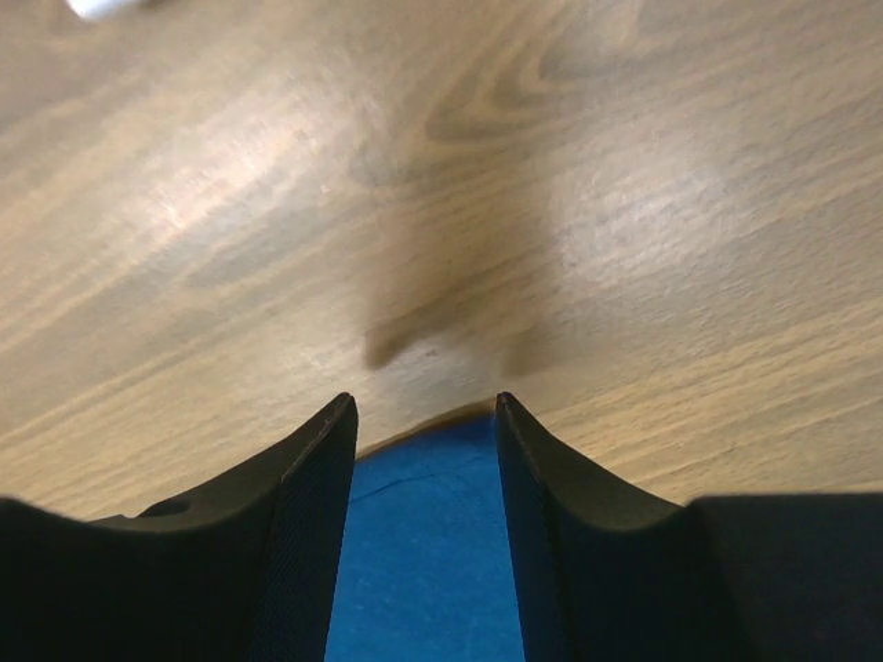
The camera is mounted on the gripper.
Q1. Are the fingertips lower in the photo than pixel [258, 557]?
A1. no

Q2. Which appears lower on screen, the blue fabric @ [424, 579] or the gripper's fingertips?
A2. the blue fabric @ [424, 579]

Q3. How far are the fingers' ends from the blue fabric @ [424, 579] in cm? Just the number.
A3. 9.2

